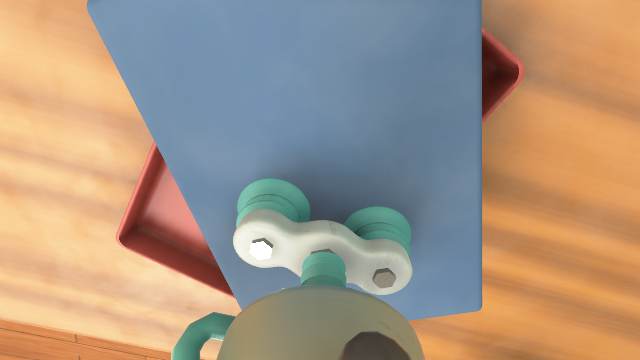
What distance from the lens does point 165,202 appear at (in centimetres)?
19.6

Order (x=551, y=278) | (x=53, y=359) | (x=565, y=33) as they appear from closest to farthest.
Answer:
(x=565, y=33)
(x=551, y=278)
(x=53, y=359)

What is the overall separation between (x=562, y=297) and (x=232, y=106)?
281 millimetres

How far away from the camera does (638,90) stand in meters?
0.157

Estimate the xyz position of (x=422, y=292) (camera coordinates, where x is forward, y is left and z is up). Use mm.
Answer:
(148, -53, -58)

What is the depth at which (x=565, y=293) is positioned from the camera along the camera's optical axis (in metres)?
0.225

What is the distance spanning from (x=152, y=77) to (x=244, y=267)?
9.3cm

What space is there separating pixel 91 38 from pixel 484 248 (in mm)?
279

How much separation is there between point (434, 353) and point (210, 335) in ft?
0.854

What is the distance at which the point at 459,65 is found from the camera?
0.100m

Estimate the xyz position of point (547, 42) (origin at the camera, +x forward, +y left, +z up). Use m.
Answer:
(0.148, -0.118, 0.071)

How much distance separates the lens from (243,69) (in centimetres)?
10.3

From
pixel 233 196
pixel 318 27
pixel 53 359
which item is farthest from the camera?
pixel 53 359

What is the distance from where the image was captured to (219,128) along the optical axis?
4.44 inches

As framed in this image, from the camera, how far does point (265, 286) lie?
0.149m

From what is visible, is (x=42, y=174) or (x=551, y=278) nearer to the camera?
(x=42, y=174)

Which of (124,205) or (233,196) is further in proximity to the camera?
(124,205)

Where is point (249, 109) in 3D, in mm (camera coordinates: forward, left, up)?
(109, 27, 27)

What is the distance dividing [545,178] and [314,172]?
158mm

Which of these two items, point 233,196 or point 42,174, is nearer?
point 233,196

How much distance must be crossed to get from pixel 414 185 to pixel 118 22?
124mm

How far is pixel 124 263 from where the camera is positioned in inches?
8.91

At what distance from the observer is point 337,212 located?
12.8cm
